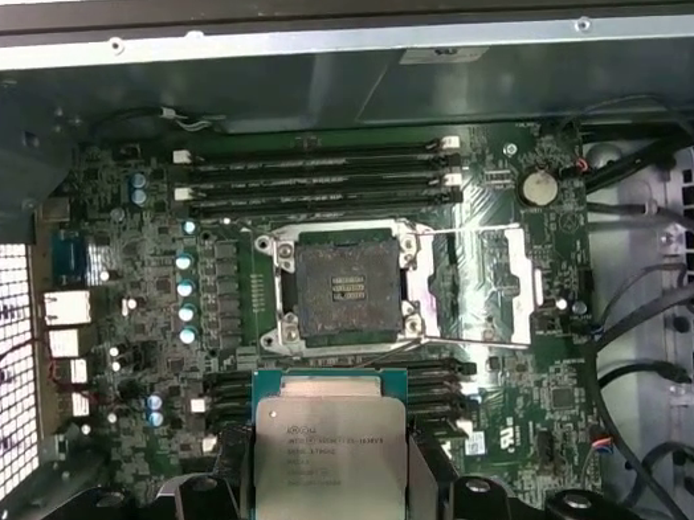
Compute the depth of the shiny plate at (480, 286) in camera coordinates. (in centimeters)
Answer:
Depth: 30.3 centimeters.
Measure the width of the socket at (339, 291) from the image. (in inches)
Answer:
Just about 3.4 inches.
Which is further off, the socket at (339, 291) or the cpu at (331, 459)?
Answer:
The more distant is the socket.
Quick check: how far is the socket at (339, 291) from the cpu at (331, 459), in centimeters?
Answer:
I get 15.6 centimeters.
